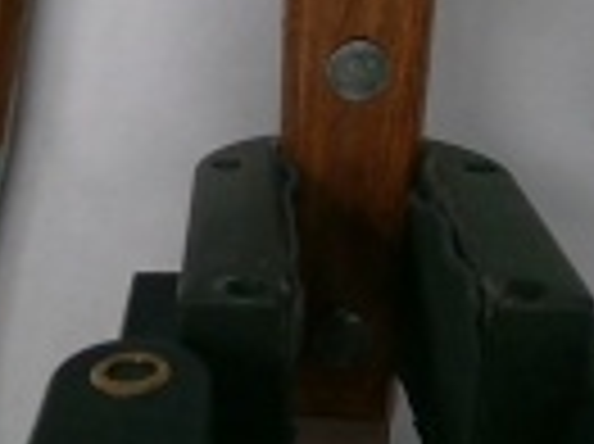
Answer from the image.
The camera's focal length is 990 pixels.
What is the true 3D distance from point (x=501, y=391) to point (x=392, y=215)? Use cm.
2.1 cm.
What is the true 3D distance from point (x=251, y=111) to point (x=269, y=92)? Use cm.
0.3 cm.
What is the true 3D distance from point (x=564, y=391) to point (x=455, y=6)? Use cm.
5.9 cm.
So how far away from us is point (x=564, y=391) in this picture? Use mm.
72 mm.
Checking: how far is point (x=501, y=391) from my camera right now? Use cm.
7.2 cm.
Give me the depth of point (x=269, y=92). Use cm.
11.8 cm.
